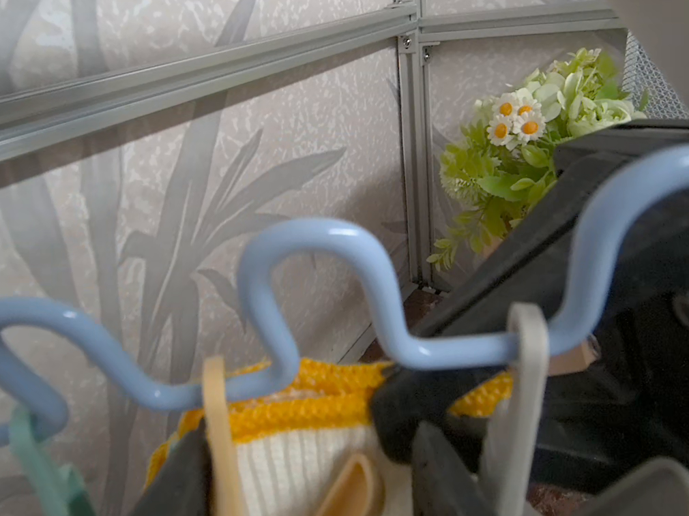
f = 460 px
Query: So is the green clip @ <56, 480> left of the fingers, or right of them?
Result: Left
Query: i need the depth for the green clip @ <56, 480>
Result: 8.3cm
